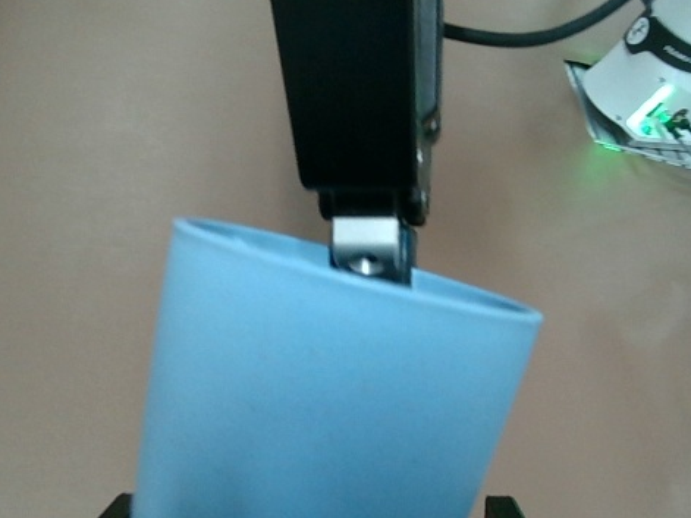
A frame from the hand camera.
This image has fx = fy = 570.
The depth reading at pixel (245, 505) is 112 mm.
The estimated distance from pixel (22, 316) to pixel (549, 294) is 520 mm.
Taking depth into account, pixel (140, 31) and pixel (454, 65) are 429 mm apart.
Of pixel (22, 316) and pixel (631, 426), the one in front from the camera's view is pixel (22, 316).
